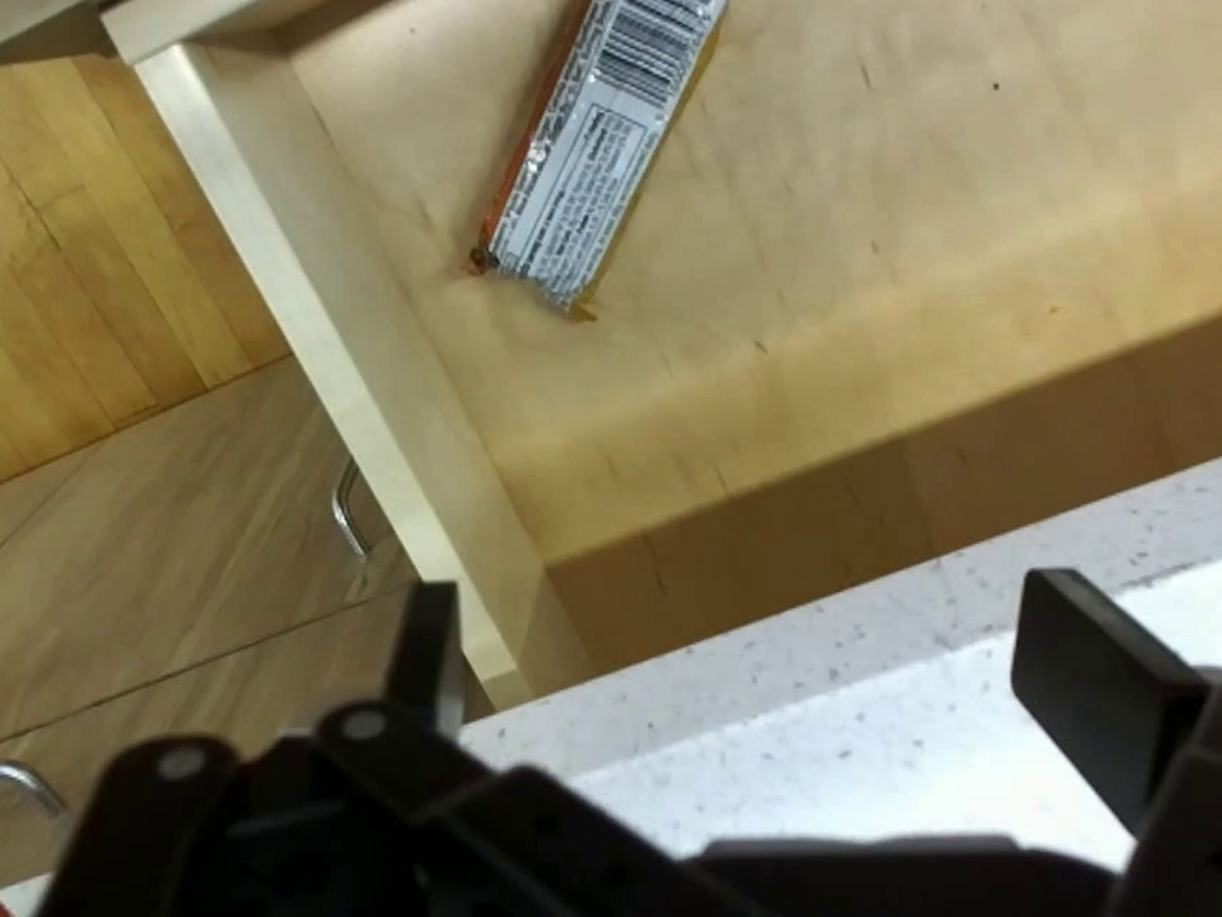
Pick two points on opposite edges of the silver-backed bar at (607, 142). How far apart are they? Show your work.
Actual size ≈ 3.8 cm
Edge pixels: (534, 112), (652, 161)
Apparent size = √((652 − 534)² + (161 − 112)²) = 128 px
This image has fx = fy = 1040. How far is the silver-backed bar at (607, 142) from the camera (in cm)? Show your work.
Distance from the camera = focal length × actual size ÷ apparent size = 1040 × 3.8 ÷ 128 = 30.9 cm
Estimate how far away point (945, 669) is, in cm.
23.0
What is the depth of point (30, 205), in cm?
108.0
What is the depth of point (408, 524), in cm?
29.2
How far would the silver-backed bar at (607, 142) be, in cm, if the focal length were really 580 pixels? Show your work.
Distance from the camera = focal length × actual size ÷ apparent size = 580 × 3.8 ÷ 128 = 17.2 cm
